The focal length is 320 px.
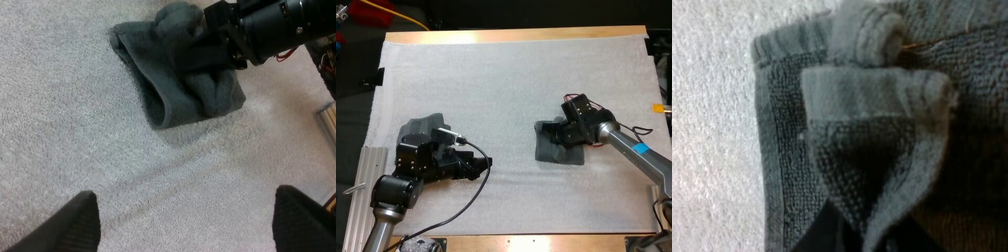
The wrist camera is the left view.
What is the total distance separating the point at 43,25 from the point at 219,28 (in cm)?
17.9

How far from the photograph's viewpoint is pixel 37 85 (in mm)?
303

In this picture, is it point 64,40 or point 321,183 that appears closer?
point 64,40

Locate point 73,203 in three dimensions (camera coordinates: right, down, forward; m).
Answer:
(-0.027, 0.019, 0.086)

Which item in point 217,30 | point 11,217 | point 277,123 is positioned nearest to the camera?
point 11,217

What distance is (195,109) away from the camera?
0.369 m

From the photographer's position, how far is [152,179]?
336mm

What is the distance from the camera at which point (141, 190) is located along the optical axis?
32.6 cm

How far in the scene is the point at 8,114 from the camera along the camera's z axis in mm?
280

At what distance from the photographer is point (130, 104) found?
0.351 m

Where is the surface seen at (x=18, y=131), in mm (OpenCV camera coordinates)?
(-136, 0, 281)

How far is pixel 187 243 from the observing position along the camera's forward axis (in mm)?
336

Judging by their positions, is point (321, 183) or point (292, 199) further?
point (321, 183)

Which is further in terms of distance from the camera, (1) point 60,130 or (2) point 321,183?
(2) point 321,183

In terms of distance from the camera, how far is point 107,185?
30.8 cm

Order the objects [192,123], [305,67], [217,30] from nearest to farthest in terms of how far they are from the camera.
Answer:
[217,30] < [192,123] < [305,67]

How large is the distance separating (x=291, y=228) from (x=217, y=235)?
0.923ft

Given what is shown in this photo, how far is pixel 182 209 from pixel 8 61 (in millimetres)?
223

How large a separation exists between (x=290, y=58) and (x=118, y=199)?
1.330ft

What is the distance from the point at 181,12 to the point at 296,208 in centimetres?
31.0

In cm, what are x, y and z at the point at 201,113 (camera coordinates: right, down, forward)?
(3.2, -2.2, 37.8)

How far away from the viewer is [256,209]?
40.4 cm

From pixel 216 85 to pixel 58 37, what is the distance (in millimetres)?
175
